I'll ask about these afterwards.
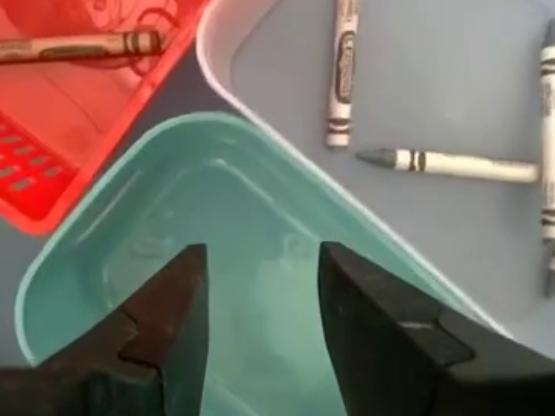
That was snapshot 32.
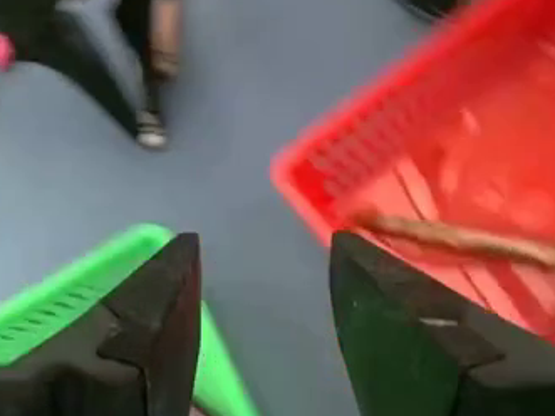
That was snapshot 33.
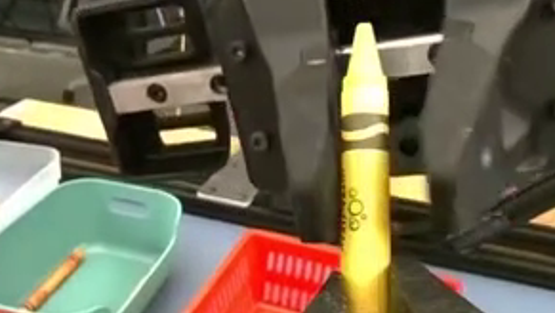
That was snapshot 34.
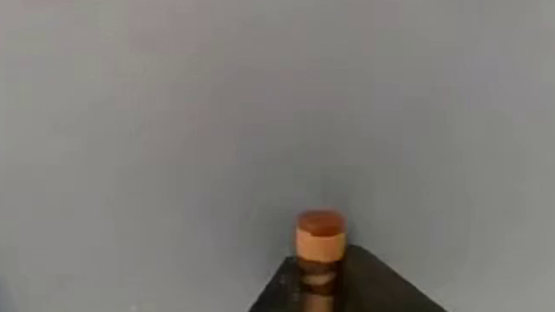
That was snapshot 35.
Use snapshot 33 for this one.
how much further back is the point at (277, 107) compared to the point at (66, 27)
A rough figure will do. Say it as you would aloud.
Two inches
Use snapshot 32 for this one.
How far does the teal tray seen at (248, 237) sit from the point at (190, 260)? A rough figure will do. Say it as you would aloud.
Five inches
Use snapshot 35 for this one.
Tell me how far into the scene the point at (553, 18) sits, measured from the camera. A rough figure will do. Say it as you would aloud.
Four inches
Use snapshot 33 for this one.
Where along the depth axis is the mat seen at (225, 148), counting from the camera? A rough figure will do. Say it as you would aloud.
Ten inches
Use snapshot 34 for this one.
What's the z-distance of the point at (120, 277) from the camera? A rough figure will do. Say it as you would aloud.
Eighteen inches
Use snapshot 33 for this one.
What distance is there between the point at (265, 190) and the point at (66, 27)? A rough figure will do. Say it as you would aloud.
Five inches
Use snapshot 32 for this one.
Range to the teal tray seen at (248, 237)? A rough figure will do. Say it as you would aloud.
Eight inches
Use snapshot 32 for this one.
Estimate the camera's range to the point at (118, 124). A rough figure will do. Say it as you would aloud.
Six inches
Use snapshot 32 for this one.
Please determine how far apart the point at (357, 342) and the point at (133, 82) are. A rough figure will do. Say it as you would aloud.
Six inches
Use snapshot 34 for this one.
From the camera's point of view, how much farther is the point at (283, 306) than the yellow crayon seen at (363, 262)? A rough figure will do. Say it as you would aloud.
Fourteen inches
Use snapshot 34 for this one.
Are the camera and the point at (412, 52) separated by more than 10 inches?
No
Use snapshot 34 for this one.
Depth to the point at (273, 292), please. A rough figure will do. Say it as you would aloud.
Seventeen inches
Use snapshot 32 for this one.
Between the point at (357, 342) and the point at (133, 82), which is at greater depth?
The point at (133, 82)
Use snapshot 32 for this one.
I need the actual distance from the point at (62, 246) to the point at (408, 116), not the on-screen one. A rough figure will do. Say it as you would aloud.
Six inches
